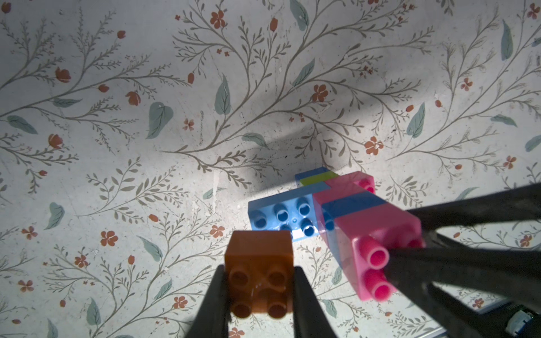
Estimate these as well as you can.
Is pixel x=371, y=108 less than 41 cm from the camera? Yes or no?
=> Yes
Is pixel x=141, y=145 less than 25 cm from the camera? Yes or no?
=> Yes
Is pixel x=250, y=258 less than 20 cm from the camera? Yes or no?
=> Yes
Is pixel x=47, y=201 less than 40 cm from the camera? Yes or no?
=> Yes
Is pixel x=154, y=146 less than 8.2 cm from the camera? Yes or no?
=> No
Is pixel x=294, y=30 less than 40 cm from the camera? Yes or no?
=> Yes
